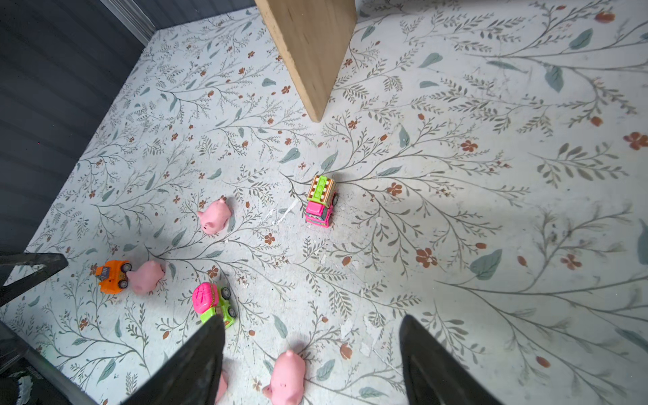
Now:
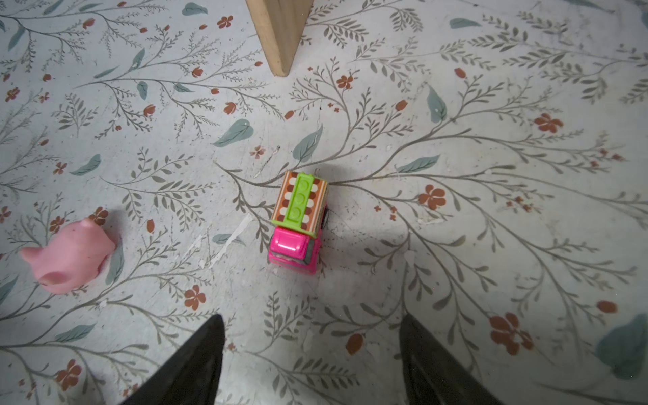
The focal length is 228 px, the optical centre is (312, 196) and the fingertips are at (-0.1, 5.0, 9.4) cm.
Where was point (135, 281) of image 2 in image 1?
[241, 231]
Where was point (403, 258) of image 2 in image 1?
[375, 220]
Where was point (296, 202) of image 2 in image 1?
[318, 189]
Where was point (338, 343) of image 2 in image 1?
[338, 260]
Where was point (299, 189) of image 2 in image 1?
[320, 183]
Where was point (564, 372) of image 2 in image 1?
[451, 276]
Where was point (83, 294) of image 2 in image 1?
[217, 236]
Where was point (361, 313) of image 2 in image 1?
[351, 247]
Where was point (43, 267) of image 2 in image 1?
[205, 219]
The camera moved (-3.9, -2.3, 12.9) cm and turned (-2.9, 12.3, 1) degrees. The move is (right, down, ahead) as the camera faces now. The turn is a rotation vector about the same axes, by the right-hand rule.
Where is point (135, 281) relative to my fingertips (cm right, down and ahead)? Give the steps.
In image 1: (241, 231)
Lens distortion: small
With the camera's turn undone = (241, 231) rotated by (2.9, -12.3, -1) degrees = (184, 224)
Disparity in y = 224 − 281 = -57 px
Pixels from centre = 224 − 196 = 28 px
Depth = (focal length × move down − pixels from centre × move ahead) ÷ disparity = (228 × (-2.3) − 28 × 12.9) ÷ (-57) = (-524.4 − 361.2) ÷ (-57) = -885.6 ÷ (-57) = 15.5 cm
Right of the camera ≈ -12.0 cm
Down from the camera ≈ 5.4 cm
From the fingertips = (right, down, depth) − fingertips = (-12.0, 5.4, 15.5) − (-0.1, 5.0, 9.4) = (-11.9, 0.4, 6.1) cm
Between the fingers? no
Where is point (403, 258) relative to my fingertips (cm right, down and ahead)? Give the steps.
In image 1: (375, 220)
Lens distortion: small
With the camera's turn undone = (375, 220) rotated by (2.9, -12.3, -1) degrees = (325, 207)
Disparity in x = 325 − 403 = -78 px
Pixels from centre = 325 − 312 = 13 px
Depth = (focal length × move right − pixels from centre × move ahead) ÷ disparity = (228 × (-3.9) − 13 × 12.9) ÷ (-78) = (-889.2 − 167.7) ÷ (-78) = -1056.9 ÷ (-78) = 13.6 cm
Right of the camera ≈ 5.5 cm
Down from the camera ≈ 3.5 cm
From the fingertips = (right, down, depth) − fingertips = (5.5, 3.5, 13.6) − (-0.1, 5.0, 9.4) = (5.6, -1.5, 4.2) cm
Between the fingers? no
